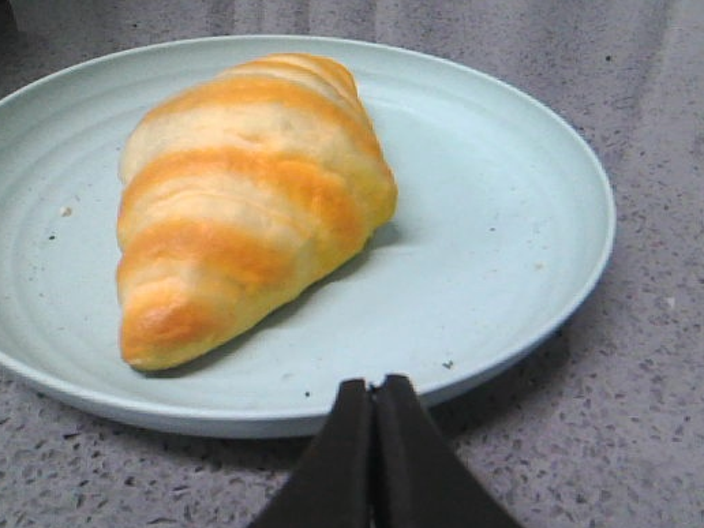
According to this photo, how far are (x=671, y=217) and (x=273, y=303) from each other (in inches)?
6.19

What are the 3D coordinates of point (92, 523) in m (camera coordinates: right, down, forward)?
(-0.056, 0.056, 0.150)

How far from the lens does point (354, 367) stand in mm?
183

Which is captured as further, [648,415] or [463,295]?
[463,295]

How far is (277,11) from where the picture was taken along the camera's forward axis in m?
0.41

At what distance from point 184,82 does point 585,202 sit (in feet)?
0.57

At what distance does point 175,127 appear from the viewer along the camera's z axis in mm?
200

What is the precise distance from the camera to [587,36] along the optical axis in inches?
15.48

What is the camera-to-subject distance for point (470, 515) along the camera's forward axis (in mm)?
73

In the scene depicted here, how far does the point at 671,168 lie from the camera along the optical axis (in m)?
0.28

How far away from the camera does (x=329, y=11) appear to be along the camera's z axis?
0.41m

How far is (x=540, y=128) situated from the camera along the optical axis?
9.93 inches

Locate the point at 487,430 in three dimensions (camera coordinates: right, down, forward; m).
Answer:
(0.035, 0.042, 0.171)

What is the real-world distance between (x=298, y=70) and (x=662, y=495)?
168 millimetres

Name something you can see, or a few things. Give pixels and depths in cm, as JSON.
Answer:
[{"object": "bread", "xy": [246, 201], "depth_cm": 18.4}, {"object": "pale green plate", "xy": [512, 247], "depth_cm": 22.2}]

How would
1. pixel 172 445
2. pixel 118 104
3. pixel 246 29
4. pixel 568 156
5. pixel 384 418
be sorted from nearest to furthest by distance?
1. pixel 384 418
2. pixel 172 445
3. pixel 568 156
4. pixel 118 104
5. pixel 246 29

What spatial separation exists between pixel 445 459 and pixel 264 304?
10.8cm

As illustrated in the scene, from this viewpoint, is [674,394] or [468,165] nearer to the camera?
[674,394]
